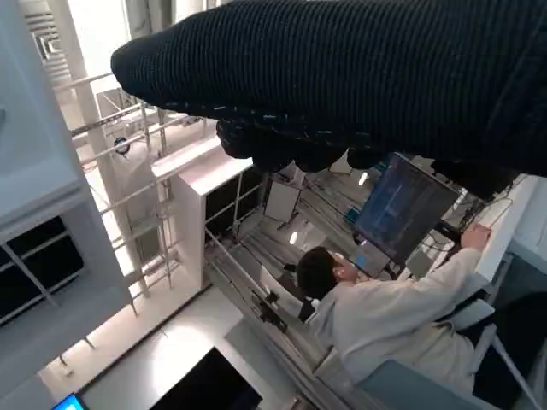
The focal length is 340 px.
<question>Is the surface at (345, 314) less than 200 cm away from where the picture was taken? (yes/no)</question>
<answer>yes</answer>
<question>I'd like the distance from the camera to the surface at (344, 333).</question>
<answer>~106.6 cm</answer>
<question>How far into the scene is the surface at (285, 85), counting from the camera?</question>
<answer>~6.5 cm</answer>
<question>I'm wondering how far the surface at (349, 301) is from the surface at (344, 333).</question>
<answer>~10.0 cm</answer>
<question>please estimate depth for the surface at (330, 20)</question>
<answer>~6.0 cm</answer>
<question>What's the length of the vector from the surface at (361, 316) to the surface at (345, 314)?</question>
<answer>~5.3 cm</answer>
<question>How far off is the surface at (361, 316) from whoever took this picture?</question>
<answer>~104.3 cm</answer>
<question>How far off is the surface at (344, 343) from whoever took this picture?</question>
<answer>~106.2 cm</answer>
